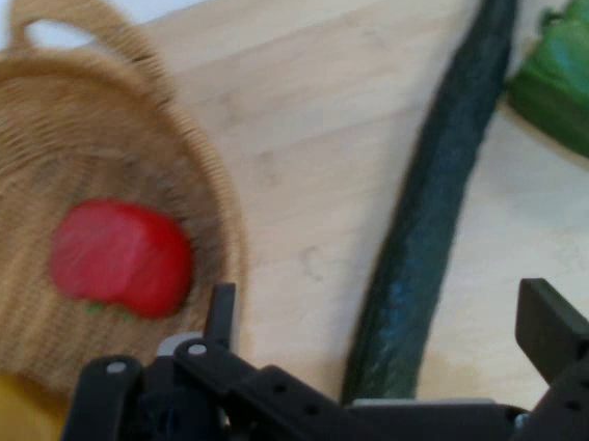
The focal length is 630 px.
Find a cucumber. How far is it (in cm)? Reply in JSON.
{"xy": [433, 214], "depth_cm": 34.5}
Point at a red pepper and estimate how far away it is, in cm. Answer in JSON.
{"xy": [123, 255], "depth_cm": 33.9}
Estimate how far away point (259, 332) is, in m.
0.385
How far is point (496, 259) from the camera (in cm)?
36.1
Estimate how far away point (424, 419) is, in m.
0.106
